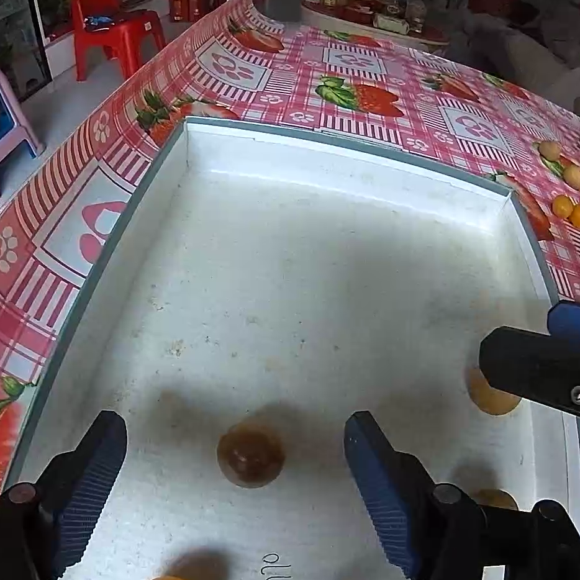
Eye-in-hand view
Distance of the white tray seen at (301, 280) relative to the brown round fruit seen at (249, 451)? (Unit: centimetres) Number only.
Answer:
9.0
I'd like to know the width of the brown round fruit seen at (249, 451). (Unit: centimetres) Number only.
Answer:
2.1
